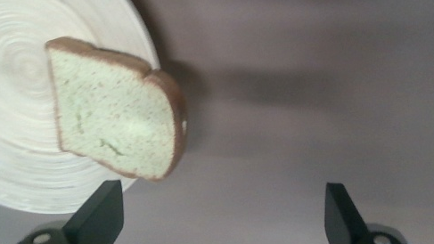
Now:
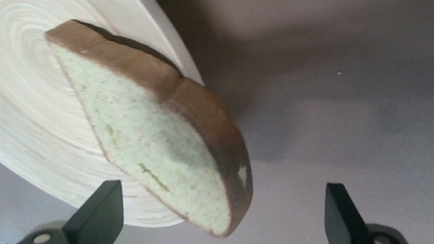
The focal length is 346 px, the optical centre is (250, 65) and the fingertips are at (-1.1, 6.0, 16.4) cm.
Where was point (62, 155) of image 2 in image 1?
[2, 156]
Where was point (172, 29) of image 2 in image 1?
[152, 44]
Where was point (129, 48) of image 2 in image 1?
[115, 53]
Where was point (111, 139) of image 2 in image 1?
[77, 124]
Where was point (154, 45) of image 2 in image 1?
[134, 53]
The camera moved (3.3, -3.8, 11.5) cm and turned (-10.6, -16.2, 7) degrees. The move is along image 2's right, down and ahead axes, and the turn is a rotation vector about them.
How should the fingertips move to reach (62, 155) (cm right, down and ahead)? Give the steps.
Same point in image 1: (2, 156)
Lens distortion: small
Without the rotation = (2, 156) rotated by (10.6, 16.2, -7) degrees = (140, 101)
Shift in x = 140 - 62 = 78 px
Pixels from centre = 140 - 250 = -110 px
Depth = (focal length × move right - pixels from centre × move ahead) / shift = (346 × 3.3 - (-110) × 11.5) / 78 = (1141.8 - (-1265)) / 78 = 2406.8 / 78 = 30.9 cm
Right of the camera = (x - centre x) × depth / focal length = (62 - 250) × 30.9 / 346 = -16.8 cm
Down from the camera = (y - centre y) × depth / focal length = (155 - 65) × 30.9 / 346 = 8.0 cm
Offset = (right, down, depth) - fingertips = (-16.8, 8.0, 30.9) - (-1.1, 6.0, 16.4) = (-15.7, 2.0, 14.5) cm
Between the fingers? no
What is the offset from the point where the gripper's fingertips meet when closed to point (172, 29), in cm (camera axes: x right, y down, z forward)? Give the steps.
Same point in image 1: (152, 44)
Lens distortion: small
Without the rotation = (152, 44) rotated by (10.6, 16.2, -7) degrees = (245, -14)
Shift in x = 245 - 172 = 73 px
Pixels from centre = 245 - 250 = -5 px
Depth = (focal length × move right - pixels from centre × move ahead) / shift = (346 × 3.3 - (-5) × 11.5) / 73 = (1141.8 - (-57.5)) / 73 = 1199.3 / 73 = 16.4 cm
Right of the camera = (x - centre x) × depth / focal length = (172 - 250) × 16.4 / 346 = -3.7 cm
Down from the camera = (y - centre y) × depth / focal length = (29 - 65) × 16.4 / 346 = -1.7 cm
Offset = (right, down, depth) - fingertips = (-3.7, -1.7, 16.4) - (-1.1, 6.0, 16.4) = (-2.6, -7.7, 0.0) cm
Between the fingers? no
